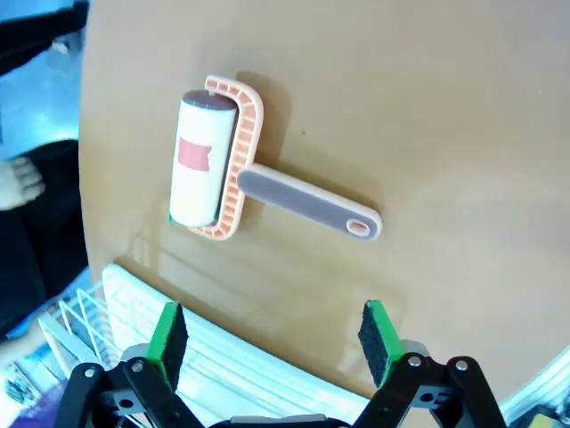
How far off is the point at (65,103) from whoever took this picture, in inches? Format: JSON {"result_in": 52.7}
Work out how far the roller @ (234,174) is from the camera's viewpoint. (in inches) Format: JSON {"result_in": 9.6}
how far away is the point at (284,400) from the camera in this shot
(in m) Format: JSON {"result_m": 0.344}
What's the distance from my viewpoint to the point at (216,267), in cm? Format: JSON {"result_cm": 33.3}
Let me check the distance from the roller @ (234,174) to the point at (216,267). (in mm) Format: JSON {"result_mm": 127}
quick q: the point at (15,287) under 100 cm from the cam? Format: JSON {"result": true}
